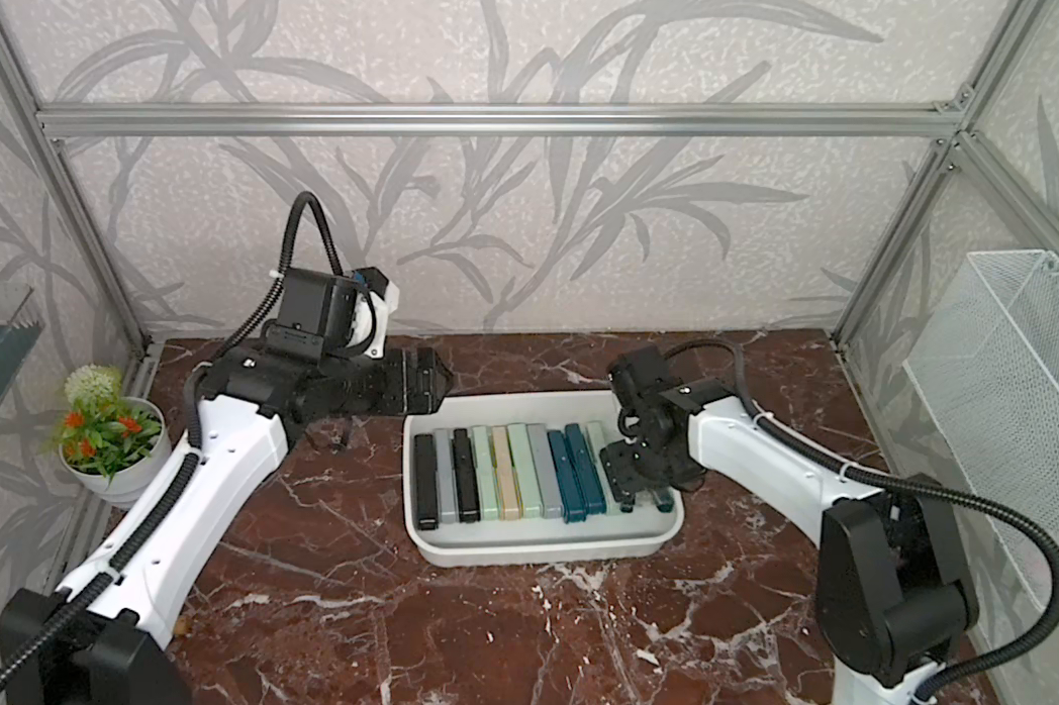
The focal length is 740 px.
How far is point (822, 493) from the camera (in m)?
0.553
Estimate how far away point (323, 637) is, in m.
0.908
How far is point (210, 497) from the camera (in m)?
0.504
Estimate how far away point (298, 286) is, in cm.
61.6
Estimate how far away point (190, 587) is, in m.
0.497
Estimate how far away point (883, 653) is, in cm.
51.7
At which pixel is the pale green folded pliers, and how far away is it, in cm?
(519, 437), 106.0 cm
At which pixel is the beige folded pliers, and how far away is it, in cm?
(509, 503), 99.1 cm
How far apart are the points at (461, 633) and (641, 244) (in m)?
0.641
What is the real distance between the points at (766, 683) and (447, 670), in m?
0.375
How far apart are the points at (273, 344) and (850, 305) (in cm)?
99.7
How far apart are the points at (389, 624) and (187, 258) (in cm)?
64.2
